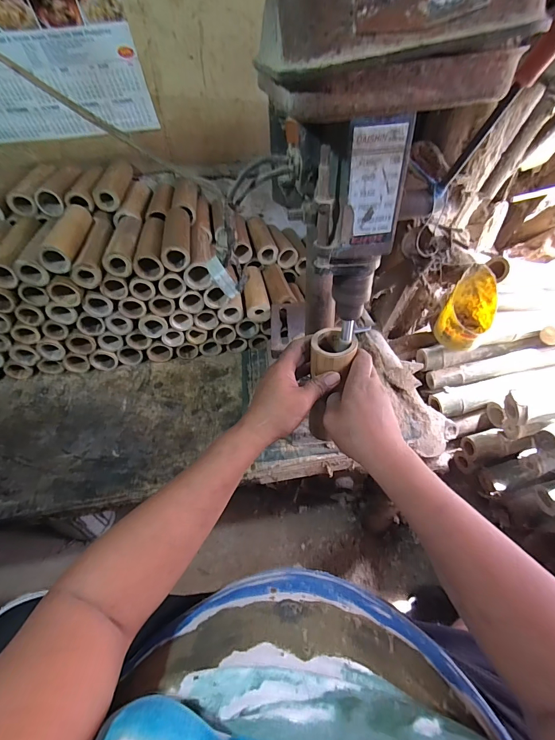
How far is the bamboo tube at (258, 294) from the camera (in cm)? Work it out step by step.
Edges: (251, 266), (260, 323)
Physical span ~ 13.6 cm
Apparent span = sqrt((260 - 251)**2 + (323 - 266)**2) = 58 px
Focal length ~ 350 px
Distance = focal length * physical span / apparent span = 350 * 13.6 / 58 = 82.1 cm
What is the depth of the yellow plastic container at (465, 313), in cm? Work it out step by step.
Edges: (488, 266), (446, 348)
Physical span ~ 17.9 cm
Apparent span = sqrt((488 - 446)**2 + (348 - 266)**2) = 92 px
Distance = focal length * physical span / apparent span = 350 * 17.9 / 92 = 68.1 cm
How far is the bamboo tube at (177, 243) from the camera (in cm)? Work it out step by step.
Edges: (176, 207), (174, 272)
Physical span ~ 13.4 cm
Apparent span = sqrt((176 - 174)**2 + (272 - 207)**2) = 65 px
Distance = focal length * physical span / apparent span = 350 * 13.4 / 65 = 72.2 cm
